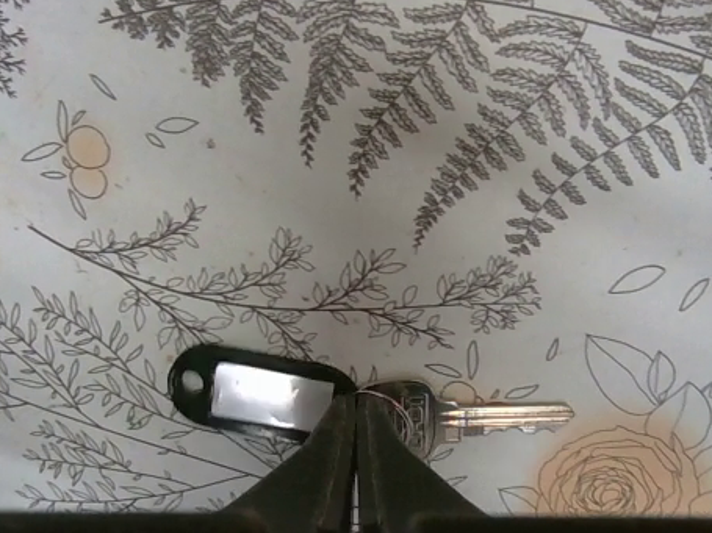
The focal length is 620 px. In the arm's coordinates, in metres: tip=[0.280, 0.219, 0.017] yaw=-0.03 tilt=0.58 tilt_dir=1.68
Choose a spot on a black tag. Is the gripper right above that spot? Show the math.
Black tag: at (252, 393)
Where the gripper would land: (358, 400)
Error right in the picture ≈ -0.026 m
Error up in the picture ≈ 0.002 m
Picture right, in the arm's axes = (cos(yaw), sin(yaw)) = (cos(-0.03), sin(-0.03)) = (1.000, -0.030)
Picture up, in the arm's axes = (-sin(yaw), cos(yaw)) = (0.030, 1.000)
Move = error right × picture right + error up × picture up = -0.026 × (1.000, -0.030) + 0.002 × (0.030, 1.000) = (-0.026, 0.003) m
New position = tip + move = (0.280, 0.219) + (-0.026, 0.003) = (0.254, 0.222) m
Distance to move = √((-0.026)² + 0.003²) = 0.026 m
Lined up (within 0.02 m)? 0.026 ≥ 0.02, so no
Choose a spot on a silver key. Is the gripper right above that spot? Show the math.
Silver key: at (487, 414)
Where the gripper would land: (358, 400)
Error right in the picture ≈ 0.032 m
Error up in the picture ≈ -0.002 m
Picture right, in the arm's axes = (cos(yaw), sin(yaw)) = (cos(-0.03), sin(-0.03)) = (1.000, -0.030)
Picture up, in the arm's axes = (-sin(yaw), cos(yaw)) = (0.030, 1.000)
Move = error right × picture right + error up × picture up = 0.032 × (1.000, -0.030) + (-0.002) × (0.030, 1.000) = (0.032, -0.003) m
New position = tip + move = (0.280, 0.219) + (0.032, -0.003) = (0.312, 0.216) m
Distance to move = √(0.032² + (-0.003)²) = 0.032 m
Lined up (within 0.02 m)? 0.032 ≥ 0.02, so no
